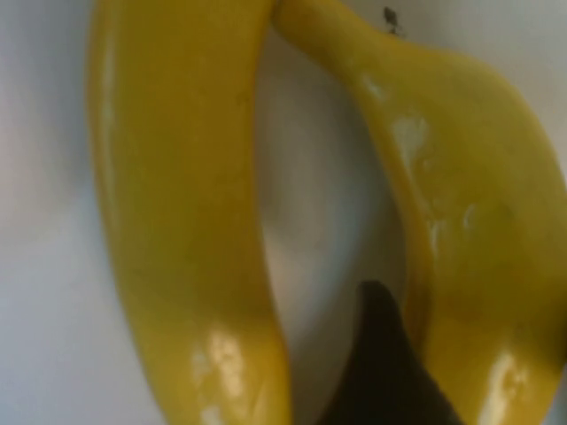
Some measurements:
Measure the bananas at (x=178, y=222) to point (x=501, y=313), straight line.
=> 7.0 centimeters.
Measure point (x=107, y=91) to point (x=370, y=76), straight line.
=> 5.2 centimeters.
Measure point (x=300, y=345) to point (x=539, y=174), straight line.
=> 7.4 centimeters.
Measure point (x=155, y=253) to point (x=398, y=157), straight line.
=> 5.4 centimeters.
What is the distance between the camera and the bananas at (x=178, y=222)?
=> 10.5 centimeters.
I want to know how far point (x=539, y=174) is from the camera.
=> 11.1 centimeters.
Depth estimate for point (x=501, y=313), please.
=> 11.3 centimeters.
